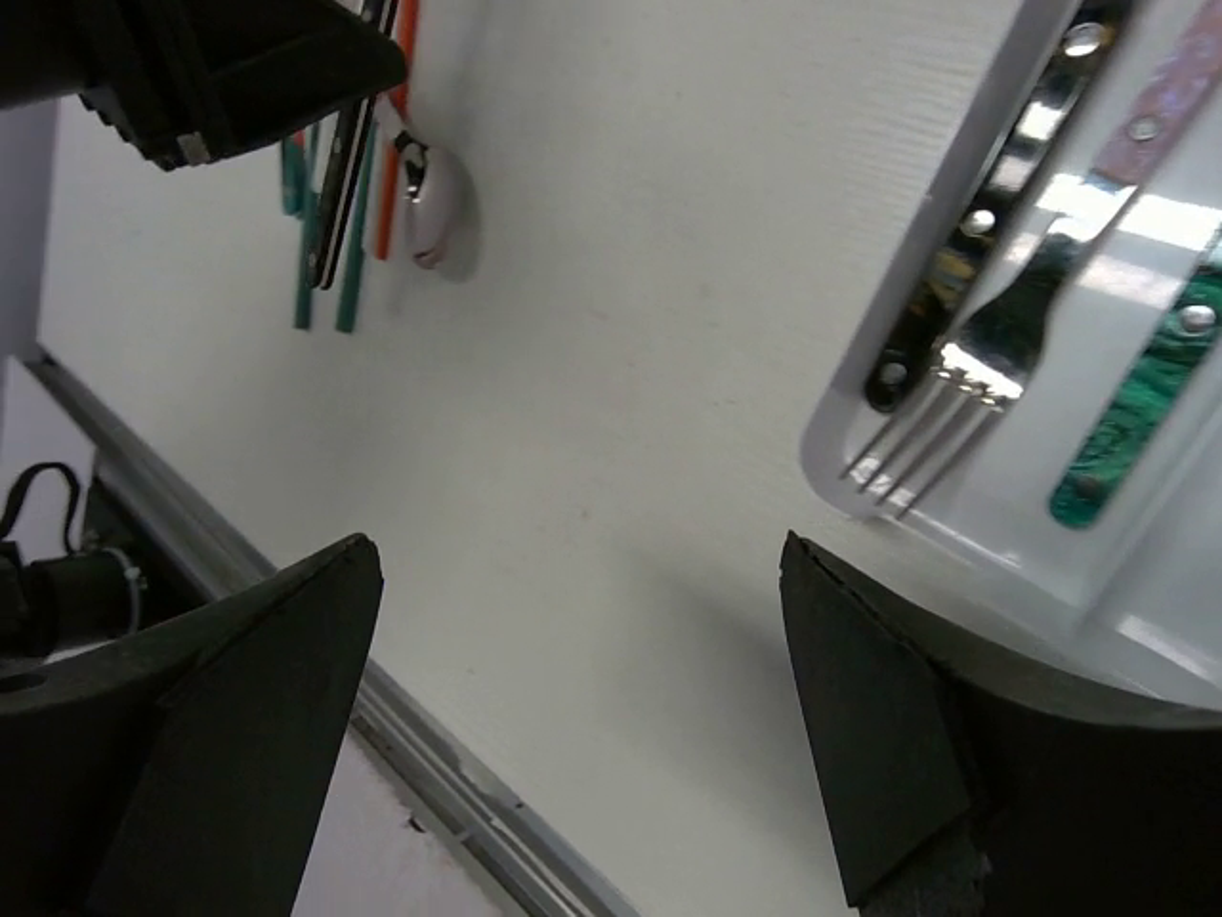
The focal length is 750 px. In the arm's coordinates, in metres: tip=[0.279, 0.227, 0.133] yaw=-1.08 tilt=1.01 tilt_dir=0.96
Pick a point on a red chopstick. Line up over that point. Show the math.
Red chopstick: pixel (392, 186)
Spot straight below the gripper: (803, 513)
Error right in the image ≈ -0.202 m
Error up in the image ≈ 0.144 m
Image right, in the arm's axes = (cos(yaw), sin(yaw)) = (cos(-1.08), sin(-1.08)) = (0.471, -0.882)
Image up, in the arm's axes = (-sin(yaw), cos(yaw)) = (0.882, 0.471)
Move = error right * image right + error up * image up = -0.202 * (0.471, -0.882) + 0.144 * (0.882, 0.471) = (0.032, 0.246) m
Goal = tip + move = (0.279, 0.227) + (0.032, 0.246) = (0.311, 0.473) m
Distance to move = sqrt(0.032^2 + 0.246^2) = 0.248 m
Lined up already (within 0.02 m)? 0.248 >= 0.02, so no
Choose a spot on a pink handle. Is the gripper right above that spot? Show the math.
Pink handle: pixel (1173, 96)
Spot straight below the gripper: (803, 513)
Error right in the image ≈ 0.096 m
Error up in the image ≈ 0.106 m
Image right, in the arm's axes = (cos(yaw), sin(yaw)) = (cos(-1.08), sin(-1.08)) = (0.471, -0.882)
Image up, in the arm's axes = (-sin(yaw), cos(yaw)) = (0.882, 0.471)
Move = error right * image right + error up * image up = 0.096 * (0.471, -0.882) + 0.106 * (0.882, 0.471) = (0.139, -0.035) m
Goal = tip + move = (0.279, 0.227) + (0.139, -0.035) = (0.418, 0.192) m
Distance to move = sqrt(0.139^2 + (-0.035)^2) = 0.143 m
Lined up (within 0.02 m)? 0.143 >= 0.02, so no
